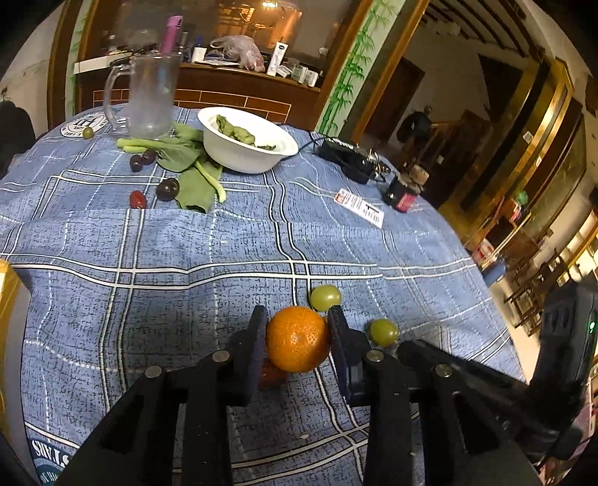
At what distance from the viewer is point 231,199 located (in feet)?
0.81

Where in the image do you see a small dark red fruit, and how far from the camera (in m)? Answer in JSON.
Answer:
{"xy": [271, 376], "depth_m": 0.133}

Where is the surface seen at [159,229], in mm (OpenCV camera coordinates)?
(-123, -19, 178)

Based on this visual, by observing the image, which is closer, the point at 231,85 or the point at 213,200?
the point at 213,200

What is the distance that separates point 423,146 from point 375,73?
236.4 cm

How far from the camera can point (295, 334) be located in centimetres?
10.0

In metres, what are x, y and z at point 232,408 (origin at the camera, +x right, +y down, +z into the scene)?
(-0.042, 0.100, 0.118)

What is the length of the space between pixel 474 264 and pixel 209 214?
0.45 metres

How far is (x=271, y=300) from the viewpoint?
18.4 centimetres

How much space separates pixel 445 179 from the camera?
2.48m

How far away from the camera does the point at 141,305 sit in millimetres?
136

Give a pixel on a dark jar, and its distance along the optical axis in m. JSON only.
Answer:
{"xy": [404, 193], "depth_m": 0.375}

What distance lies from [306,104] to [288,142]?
0.75 metres

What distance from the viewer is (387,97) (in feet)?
11.36

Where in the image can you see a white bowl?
[247, 140]

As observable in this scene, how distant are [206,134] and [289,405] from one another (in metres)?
0.30

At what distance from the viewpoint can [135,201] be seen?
7.41 inches

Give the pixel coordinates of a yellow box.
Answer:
(8, 295)

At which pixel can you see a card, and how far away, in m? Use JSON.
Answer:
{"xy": [360, 206], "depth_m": 0.351}

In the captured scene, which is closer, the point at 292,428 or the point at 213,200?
the point at 292,428

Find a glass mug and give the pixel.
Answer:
[148, 95]

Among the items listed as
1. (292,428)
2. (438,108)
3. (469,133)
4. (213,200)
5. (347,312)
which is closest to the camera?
(292,428)

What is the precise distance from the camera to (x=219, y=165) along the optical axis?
284mm
